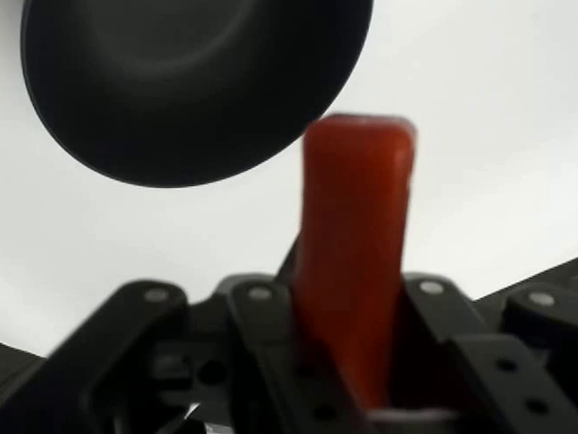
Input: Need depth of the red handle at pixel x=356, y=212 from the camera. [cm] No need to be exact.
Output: about 12 cm
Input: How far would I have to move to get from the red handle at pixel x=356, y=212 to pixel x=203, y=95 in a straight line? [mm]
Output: about 256 mm
